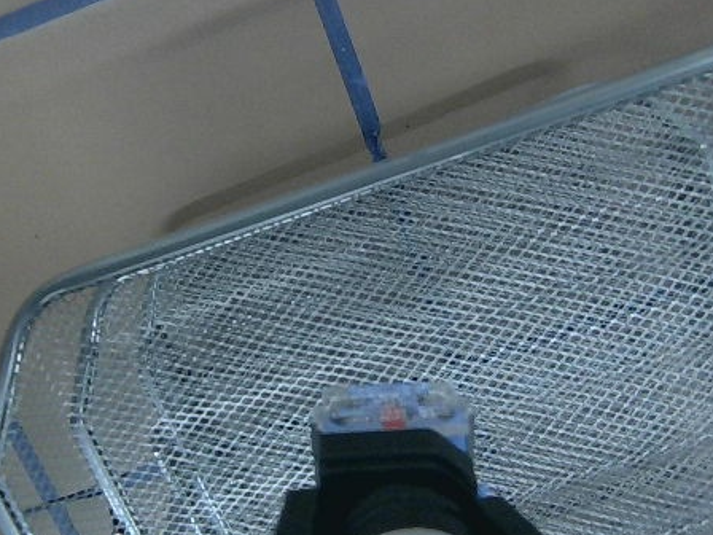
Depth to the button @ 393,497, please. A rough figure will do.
About 148 millimetres.
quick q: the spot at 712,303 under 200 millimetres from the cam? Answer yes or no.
No.
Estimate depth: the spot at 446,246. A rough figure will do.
About 358 millimetres.
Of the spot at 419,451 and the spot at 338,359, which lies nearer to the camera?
The spot at 419,451.
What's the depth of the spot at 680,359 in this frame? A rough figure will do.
About 365 millimetres.
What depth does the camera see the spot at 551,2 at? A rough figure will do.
About 343 millimetres.
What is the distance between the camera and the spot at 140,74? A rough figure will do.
About 351 millimetres.
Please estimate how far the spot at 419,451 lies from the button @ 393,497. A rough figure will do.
About 14 millimetres.
